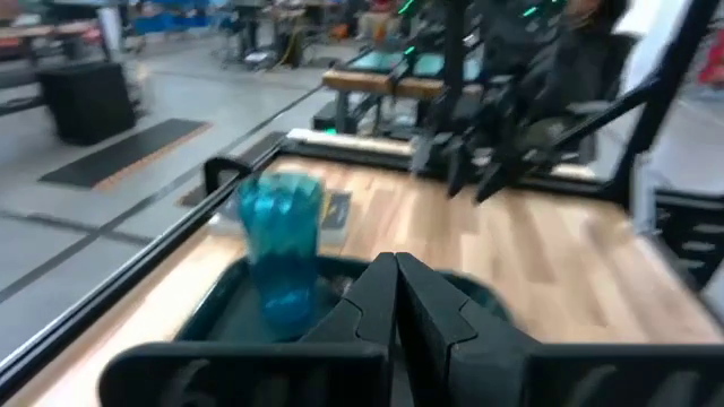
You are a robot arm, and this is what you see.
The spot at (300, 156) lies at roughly 0.83 meters from the camera.
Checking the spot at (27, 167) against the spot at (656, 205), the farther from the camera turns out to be the spot at (27, 167).
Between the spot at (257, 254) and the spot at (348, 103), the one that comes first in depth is the spot at (257, 254).
